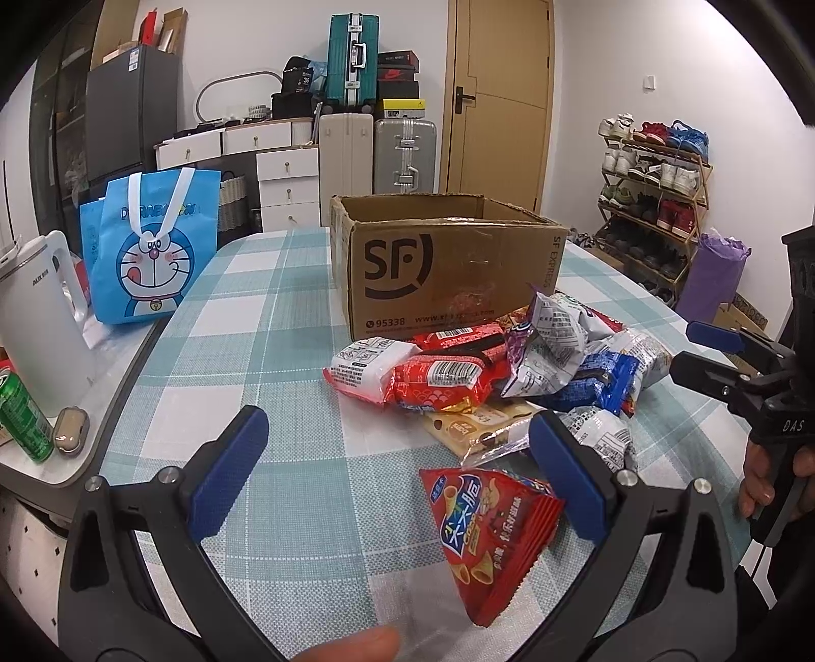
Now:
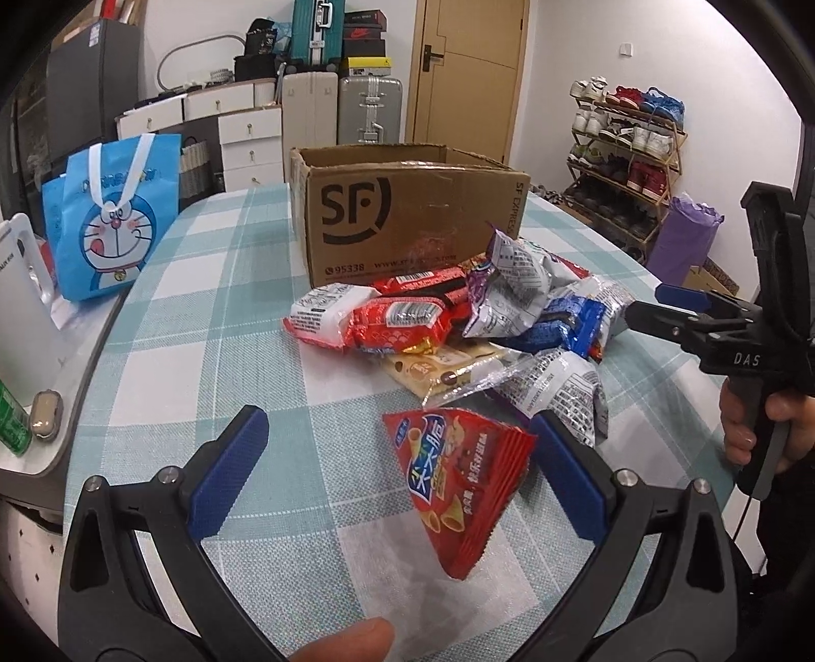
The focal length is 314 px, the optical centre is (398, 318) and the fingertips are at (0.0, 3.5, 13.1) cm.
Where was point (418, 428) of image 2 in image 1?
[455, 486]
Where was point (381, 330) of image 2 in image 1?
[422, 389]
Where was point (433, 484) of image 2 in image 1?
[466, 539]
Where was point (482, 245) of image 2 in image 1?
[521, 302]
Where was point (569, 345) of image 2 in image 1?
[603, 402]
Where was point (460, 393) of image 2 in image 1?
[497, 453]
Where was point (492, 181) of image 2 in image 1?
[530, 236]
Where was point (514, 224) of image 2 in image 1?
[551, 278]
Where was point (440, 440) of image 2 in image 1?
[475, 499]
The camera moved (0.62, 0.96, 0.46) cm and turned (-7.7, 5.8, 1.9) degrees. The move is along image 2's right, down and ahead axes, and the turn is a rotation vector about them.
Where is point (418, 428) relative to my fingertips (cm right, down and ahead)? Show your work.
Same point in image 1: (455, 486)
Lens distortion: too large to triangulate
Estimated depth: about 13.1 cm
Right of the camera: about 0.9 cm
Down from the camera: about 4.8 cm
Offset = (right, down, depth) - fingertips = (0.9, 4.8, 13.1) - (0.0, 3.5, 13.1) = (0.9, 1.3, 0.0) cm
Is that point where the fingertips would close? maybe
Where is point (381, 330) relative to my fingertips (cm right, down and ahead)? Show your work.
Same point in image 1: (422, 389)
Lens distortion: too large to triangulate
Estimated depth: about 17.8 cm
Right of the camera = (x - centre x) * depth / focal length = (381 - 398) * 17.8 / 314 = -1.0 cm
Down from the camera = (y - centre y) * depth / focal length = (330 - 318) * 17.8 / 314 = 0.7 cm
Offset = (right, down, depth) - fingertips = (-1.0, 0.7, 17.8) - (0.0, 3.5, 13.1) = (-1.0, -2.8, 4.7) cm
Is that point where the fingertips would close? no
